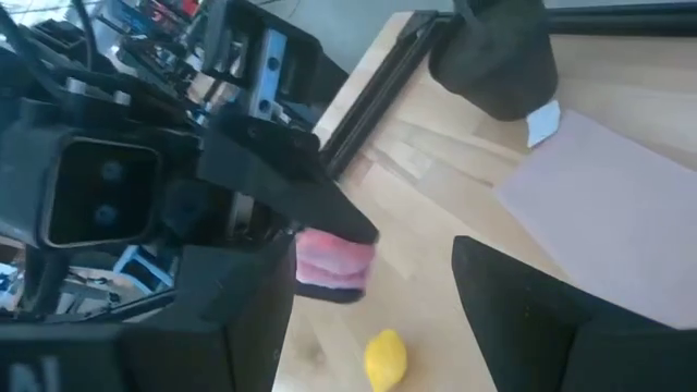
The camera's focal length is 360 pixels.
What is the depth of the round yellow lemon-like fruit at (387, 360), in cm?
36.0
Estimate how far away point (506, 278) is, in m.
0.078
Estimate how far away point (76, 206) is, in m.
0.133
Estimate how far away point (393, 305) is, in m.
0.413
